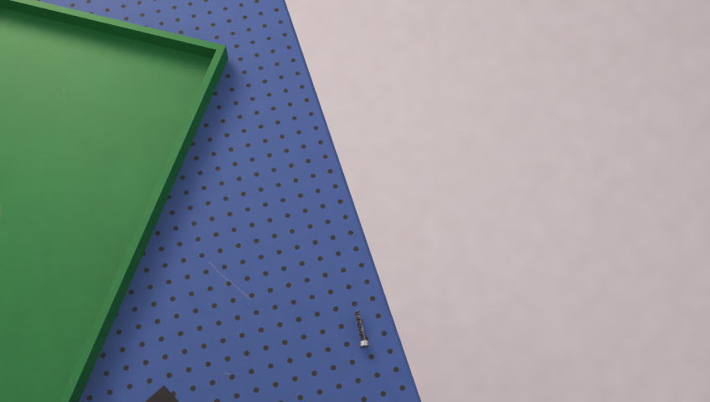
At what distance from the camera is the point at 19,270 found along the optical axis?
0.572 metres

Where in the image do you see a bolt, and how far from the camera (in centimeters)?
(363, 341), 54.8 centimeters

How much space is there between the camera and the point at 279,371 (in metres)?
0.545

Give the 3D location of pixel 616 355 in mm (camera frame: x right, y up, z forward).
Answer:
(373, -220, 1352)

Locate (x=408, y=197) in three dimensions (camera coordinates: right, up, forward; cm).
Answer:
(8.3, 0.6, 147.2)

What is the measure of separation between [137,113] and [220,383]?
0.193 m

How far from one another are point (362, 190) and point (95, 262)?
0.921 m

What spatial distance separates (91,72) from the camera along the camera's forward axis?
640 millimetres

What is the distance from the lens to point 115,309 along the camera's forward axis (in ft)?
1.826

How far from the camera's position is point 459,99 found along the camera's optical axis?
155.8 centimetres

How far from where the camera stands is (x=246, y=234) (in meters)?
0.586

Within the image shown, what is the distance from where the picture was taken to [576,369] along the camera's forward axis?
134.2 cm

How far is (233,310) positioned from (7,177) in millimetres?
173

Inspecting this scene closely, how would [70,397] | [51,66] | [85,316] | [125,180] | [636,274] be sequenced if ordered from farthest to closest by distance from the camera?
[636,274]
[51,66]
[125,180]
[85,316]
[70,397]

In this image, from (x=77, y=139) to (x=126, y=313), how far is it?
0.127 meters

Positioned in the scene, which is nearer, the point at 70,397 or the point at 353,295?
the point at 70,397

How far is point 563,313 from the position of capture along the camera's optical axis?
1.382 metres

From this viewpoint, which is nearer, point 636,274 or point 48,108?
point 48,108
